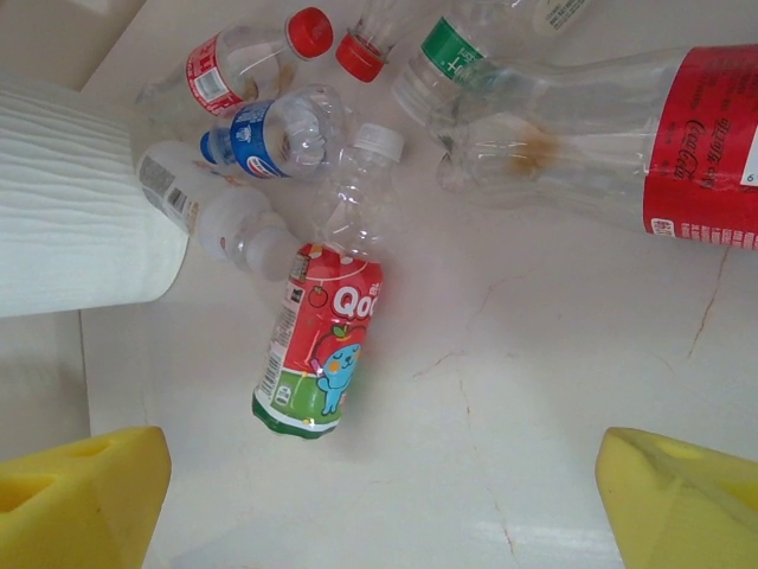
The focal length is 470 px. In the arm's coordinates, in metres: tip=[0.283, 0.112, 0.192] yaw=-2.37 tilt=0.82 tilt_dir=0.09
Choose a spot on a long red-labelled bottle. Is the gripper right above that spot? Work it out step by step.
Long red-labelled bottle: pixel (711, 148)
Where the gripper would land: (611, 356)
Error right in the image ≈ 0.046 m
Error up in the image ≈ 0.079 m
Image right, in the arm's axes = (cos(yaw), sin(yaw)) = (cos(-2.37), sin(-2.37)) = (-0.717, -0.697)
Image up, in the arm's axes = (-sin(yaw), cos(yaw)) = (0.697, -0.717)
Move = error right × image right + error up × image up = 0.046 × (-0.717, -0.697) + 0.079 × (0.697, -0.717) = (0.022, -0.089) m
New position = tip + move = (0.283, 0.112) + (0.022, -0.089) = (0.305, 0.023) m
Length of the move = √(0.022² + (-0.089)²) = 0.092 m
Lined up (within 0.02 m)? 0.092 ≥ 0.02, so no
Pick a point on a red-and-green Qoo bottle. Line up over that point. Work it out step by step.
Red-and-green Qoo bottle: pixel (318, 350)
Where the gripper would land: (611, 356)
Error right in the image ≈ -0.155 m
Error up in the image ≈ -0.006 m
Image right, in the arm's axes = (cos(yaw), sin(yaw)) = (cos(-2.37), sin(-2.37)) = (-0.717, -0.697)
Image up, in the arm's axes = (-sin(yaw), cos(yaw)) = (0.697, -0.717)
Move = error right × image right + error up × image up = -0.155 × (-0.717, -0.697) + (-0.006) × (0.697, -0.717) = (0.107, 0.112) m
New position = tip + move = (0.283, 0.112) + (0.107, 0.112) = (0.390, 0.224) m
Length of the move = √(0.107² + 0.112²) = 0.155 m
Lined up to begin with (within 0.02 m)? 0.155 ≥ 0.02, so no
